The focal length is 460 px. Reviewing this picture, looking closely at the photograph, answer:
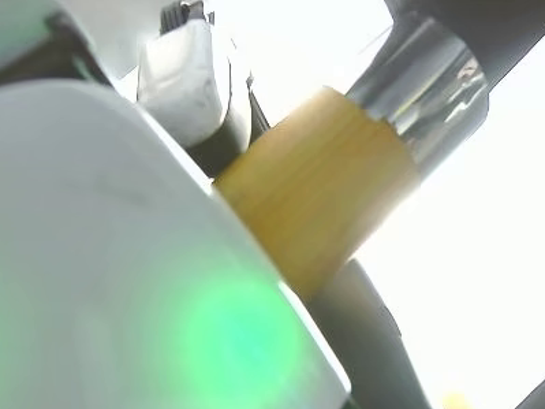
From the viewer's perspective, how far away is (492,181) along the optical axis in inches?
18.45

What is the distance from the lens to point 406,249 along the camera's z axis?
0.453 metres

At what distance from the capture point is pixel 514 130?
0.458 meters

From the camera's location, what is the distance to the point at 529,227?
511 millimetres

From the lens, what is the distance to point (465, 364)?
0.540m

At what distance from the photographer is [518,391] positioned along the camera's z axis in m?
0.602
